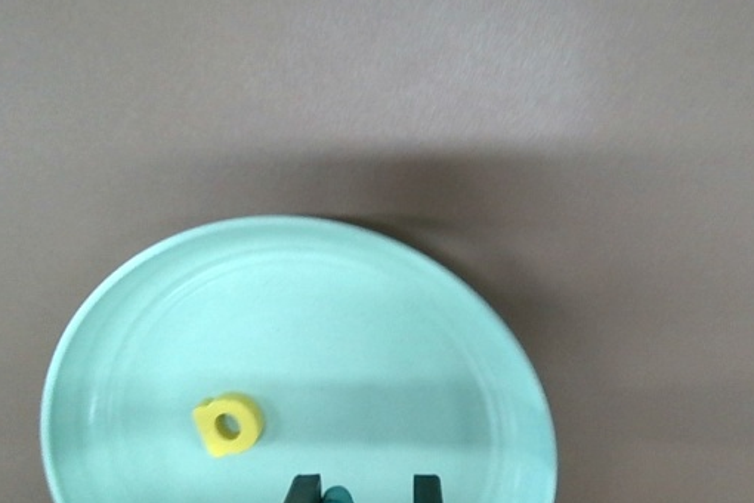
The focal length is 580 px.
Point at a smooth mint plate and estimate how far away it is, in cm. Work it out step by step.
Pixel: (385, 376)
Opposite edges: (44, 399), (540, 387)
Apparent size = sqrt((540 - 44)^2 + (399 - 387)^2) = 496 px
Real size: about 18.4 cm
Distance = focal length * real size / apparent size = 580 * 18.4 / 496 = 21.5 cm
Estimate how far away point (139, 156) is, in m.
0.214
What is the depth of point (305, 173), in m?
0.212
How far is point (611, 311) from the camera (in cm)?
21.9
